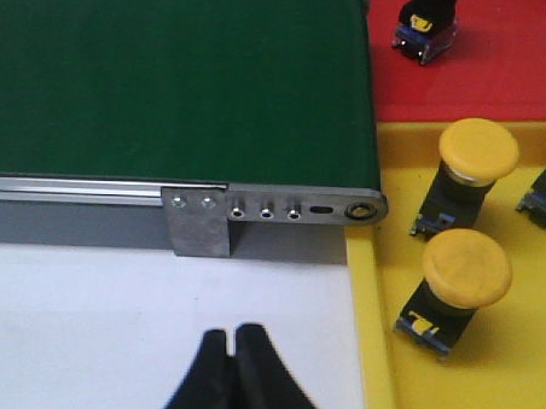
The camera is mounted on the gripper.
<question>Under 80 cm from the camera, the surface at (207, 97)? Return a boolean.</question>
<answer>True</answer>
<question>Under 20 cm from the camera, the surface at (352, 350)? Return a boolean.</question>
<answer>False</answer>
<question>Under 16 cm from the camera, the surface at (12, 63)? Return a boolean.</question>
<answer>False</answer>
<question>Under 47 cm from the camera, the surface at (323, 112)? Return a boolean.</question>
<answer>True</answer>
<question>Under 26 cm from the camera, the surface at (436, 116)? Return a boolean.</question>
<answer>False</answer>
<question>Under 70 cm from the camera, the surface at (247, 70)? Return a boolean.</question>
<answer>True</answer>
